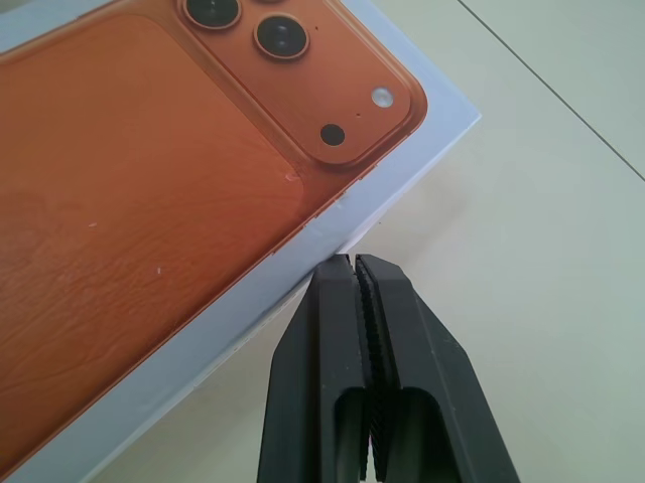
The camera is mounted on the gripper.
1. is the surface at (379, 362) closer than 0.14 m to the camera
Yes
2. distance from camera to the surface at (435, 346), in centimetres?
7 cm
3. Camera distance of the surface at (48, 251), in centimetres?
9 cm
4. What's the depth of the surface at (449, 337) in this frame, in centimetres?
7 cm
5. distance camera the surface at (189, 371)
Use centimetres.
8 cm
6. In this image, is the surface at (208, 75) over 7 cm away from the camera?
Yes
